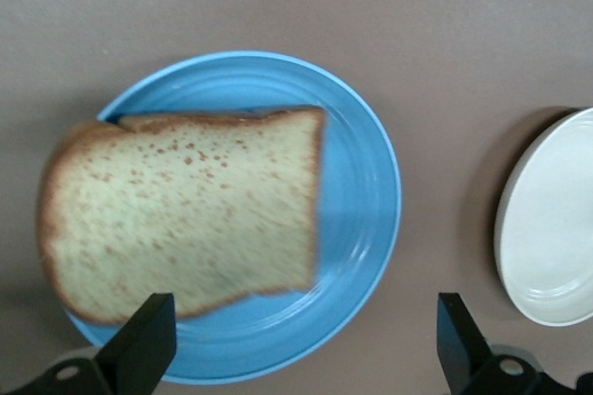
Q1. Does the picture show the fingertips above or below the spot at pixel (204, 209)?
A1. Below.

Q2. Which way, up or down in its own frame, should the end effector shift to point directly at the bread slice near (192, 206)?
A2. Up.

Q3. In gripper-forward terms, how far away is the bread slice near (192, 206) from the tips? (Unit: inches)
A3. Approx. 2.3 inches.

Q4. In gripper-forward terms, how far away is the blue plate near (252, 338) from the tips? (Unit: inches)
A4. Approx. 4.4 inches.

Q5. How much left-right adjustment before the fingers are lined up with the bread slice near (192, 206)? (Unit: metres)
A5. Left by 0.061 metres.

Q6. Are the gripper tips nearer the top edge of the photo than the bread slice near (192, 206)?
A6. No.

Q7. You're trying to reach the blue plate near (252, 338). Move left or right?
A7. Left.

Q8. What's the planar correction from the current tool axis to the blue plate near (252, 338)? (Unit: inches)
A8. Left by 1.7 inches, down by 3.1 inches.

